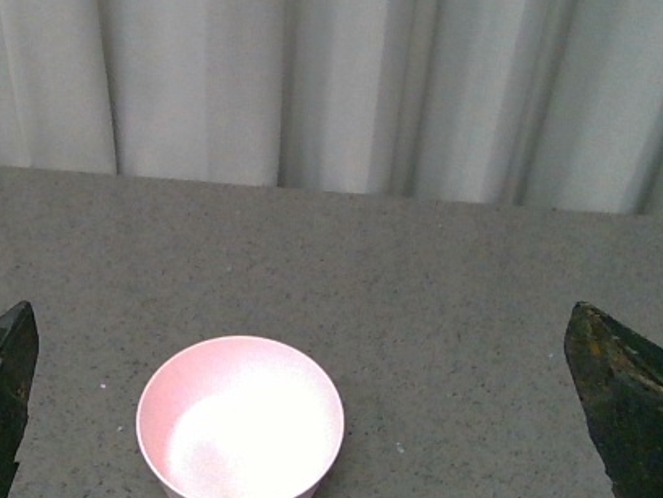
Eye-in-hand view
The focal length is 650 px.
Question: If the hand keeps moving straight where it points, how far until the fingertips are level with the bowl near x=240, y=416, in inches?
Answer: Approximately 8.4 inches.

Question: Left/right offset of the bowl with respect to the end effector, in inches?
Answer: 0.2 inches left.

